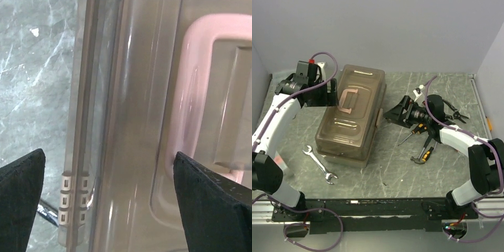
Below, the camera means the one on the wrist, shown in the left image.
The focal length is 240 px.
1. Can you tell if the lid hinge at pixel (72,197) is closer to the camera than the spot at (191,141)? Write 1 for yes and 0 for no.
0
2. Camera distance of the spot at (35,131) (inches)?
Around 13.2 inches
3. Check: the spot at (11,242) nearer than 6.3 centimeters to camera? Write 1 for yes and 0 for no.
0
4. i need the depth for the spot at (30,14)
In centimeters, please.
Around 30.5 centimeters
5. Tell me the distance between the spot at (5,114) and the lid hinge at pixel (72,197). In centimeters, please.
Around 15.7 centimeters
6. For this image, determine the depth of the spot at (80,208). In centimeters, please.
Around 37.5 centimeters
